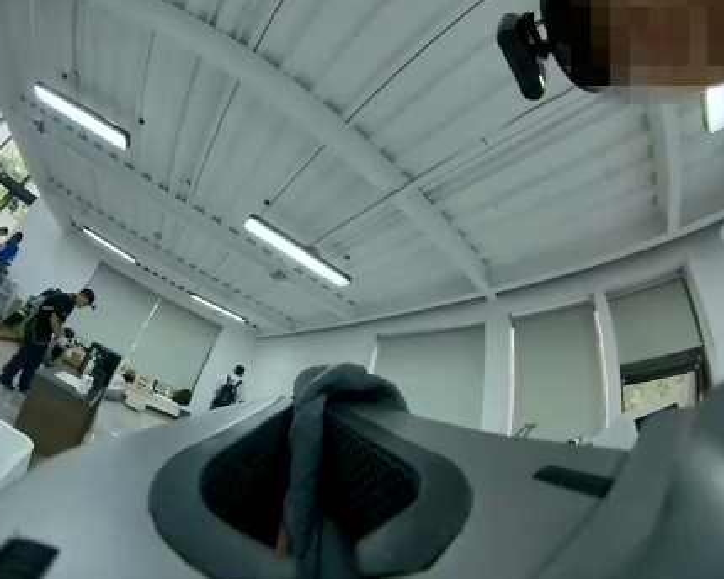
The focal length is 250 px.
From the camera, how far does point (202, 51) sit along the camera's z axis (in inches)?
34.81

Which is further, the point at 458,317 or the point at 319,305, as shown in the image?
the point at 319,305

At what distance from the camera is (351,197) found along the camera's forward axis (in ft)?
6.756

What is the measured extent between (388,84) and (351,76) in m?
0.224

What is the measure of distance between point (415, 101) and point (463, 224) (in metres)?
1.121

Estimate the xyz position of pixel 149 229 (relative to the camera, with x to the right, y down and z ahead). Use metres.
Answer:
(-3.320, -0.923, 3.046)

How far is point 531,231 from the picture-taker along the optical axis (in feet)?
6.667

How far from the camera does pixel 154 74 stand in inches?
43.09

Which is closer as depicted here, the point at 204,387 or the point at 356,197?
the point at 356,197

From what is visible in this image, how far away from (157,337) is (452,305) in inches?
205.30

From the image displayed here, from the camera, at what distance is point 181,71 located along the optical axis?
1.114m

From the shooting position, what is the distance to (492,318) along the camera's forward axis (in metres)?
2.636

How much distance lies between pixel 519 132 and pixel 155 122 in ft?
9.180

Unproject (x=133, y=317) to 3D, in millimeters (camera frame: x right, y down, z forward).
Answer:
(-4487, 664, 3810)

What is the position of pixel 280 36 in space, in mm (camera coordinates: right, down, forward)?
(-382, -1449, 1002)

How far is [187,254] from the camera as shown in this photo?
3519mm

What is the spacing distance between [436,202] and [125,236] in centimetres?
474.0

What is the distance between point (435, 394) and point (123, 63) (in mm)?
4314

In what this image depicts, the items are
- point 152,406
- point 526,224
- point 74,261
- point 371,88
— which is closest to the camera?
point 371,88

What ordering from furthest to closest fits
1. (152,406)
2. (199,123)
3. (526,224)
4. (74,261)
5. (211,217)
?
(152,406)
(74,261)
(211,217)
(526,224)
(199,123)

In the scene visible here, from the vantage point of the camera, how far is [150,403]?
4019mm

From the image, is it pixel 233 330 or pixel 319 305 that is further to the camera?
pixel 233 330

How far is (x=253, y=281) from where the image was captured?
3870 mm
